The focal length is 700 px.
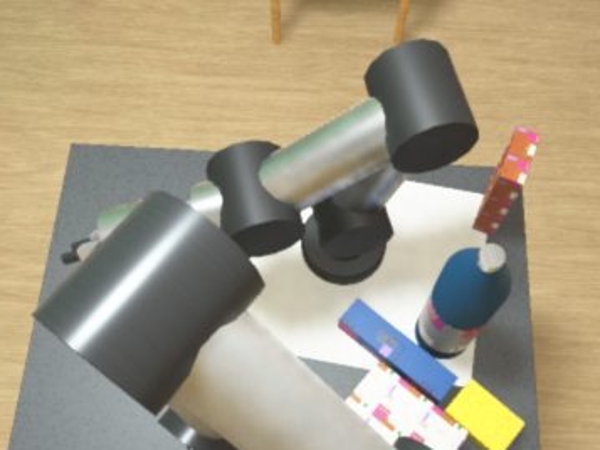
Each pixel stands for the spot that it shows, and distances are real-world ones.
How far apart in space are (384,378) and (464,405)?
126 mm

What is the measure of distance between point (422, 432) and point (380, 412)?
6.4 centimetres

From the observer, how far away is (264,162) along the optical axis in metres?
0.862

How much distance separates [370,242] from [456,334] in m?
0.178

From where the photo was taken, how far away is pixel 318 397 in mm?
516

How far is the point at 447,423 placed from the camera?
955 millimetres

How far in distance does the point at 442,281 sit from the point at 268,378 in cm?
42.6

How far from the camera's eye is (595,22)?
2279mm

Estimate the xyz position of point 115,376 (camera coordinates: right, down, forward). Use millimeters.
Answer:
(-111, 92, 425)

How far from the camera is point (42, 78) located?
218.6 centimetres

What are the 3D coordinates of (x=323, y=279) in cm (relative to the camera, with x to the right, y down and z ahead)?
(3.8, 8.7, 110.5)

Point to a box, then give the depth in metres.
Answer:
[404,412], 0.962 metres

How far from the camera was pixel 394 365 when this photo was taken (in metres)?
1.015

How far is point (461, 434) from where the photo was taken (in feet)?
3.112

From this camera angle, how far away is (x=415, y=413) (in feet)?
3.153

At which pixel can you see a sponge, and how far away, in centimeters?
(484, 418), 98.0 centimeters

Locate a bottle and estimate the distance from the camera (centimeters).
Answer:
(463, 301), 84.2 centimeters
